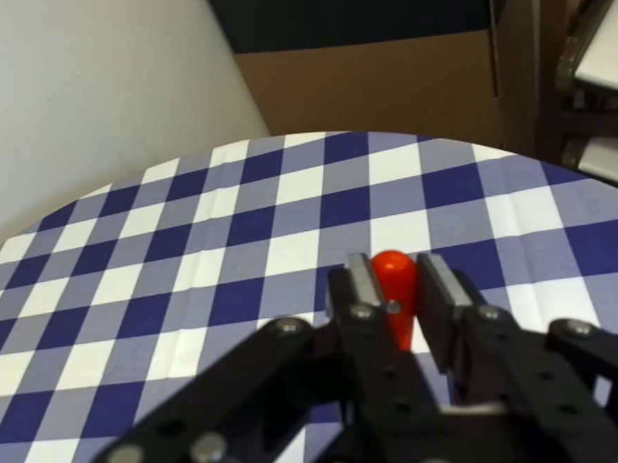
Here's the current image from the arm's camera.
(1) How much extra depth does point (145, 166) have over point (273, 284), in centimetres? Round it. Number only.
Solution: 54
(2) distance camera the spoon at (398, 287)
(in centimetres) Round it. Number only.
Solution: 16
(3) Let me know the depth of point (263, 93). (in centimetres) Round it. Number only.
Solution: 114
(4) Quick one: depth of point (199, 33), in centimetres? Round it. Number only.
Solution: 100
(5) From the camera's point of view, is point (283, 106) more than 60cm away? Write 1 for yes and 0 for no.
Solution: 1
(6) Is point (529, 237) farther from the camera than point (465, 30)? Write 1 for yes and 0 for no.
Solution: 0
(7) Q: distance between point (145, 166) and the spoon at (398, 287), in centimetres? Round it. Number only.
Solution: 85
